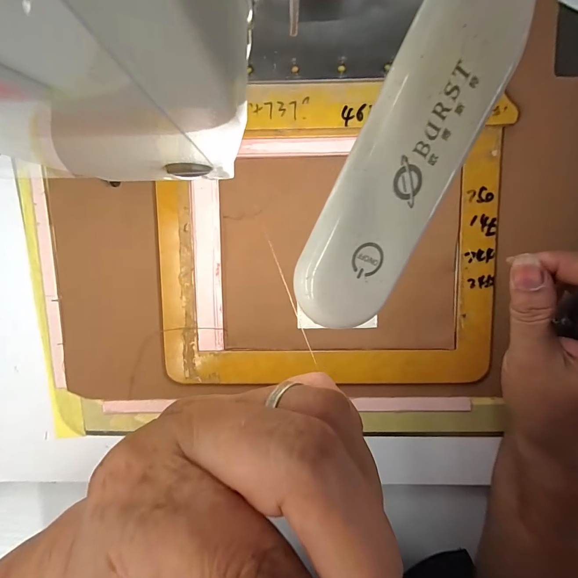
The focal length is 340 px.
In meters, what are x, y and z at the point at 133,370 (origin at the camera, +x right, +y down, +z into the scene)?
(-0.119, 0.063, 0.258)

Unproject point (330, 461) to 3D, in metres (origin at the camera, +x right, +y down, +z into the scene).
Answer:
(0.009, 0.036, 0.069)

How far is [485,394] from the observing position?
0.250 m

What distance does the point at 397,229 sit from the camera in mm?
88

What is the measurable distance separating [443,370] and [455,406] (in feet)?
0.113

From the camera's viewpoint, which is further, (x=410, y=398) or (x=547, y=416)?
(x=410, y=398)

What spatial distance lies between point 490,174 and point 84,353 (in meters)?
0.326

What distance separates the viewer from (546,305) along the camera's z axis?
0.582 feet

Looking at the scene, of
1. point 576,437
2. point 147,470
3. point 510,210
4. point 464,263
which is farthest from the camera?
point 510,210

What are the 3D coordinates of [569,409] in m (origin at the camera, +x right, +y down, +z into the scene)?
(0.151, 0.065, 0.181)

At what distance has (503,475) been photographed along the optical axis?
0.241 m

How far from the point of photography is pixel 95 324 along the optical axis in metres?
0.259

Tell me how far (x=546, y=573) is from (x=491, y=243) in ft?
0.716

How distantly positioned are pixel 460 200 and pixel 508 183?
14.1 cm

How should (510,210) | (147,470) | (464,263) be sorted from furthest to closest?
(510,210), (464,263), (147,470)

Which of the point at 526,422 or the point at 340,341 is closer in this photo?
the point at 526,422

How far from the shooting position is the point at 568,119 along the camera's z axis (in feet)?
0.925

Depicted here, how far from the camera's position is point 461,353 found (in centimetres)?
24.4

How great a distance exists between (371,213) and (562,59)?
30.7cm

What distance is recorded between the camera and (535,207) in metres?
0.310

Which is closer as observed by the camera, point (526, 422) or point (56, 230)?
point (526, 422)

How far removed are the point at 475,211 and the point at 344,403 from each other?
201 mm

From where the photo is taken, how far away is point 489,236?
0.772ft
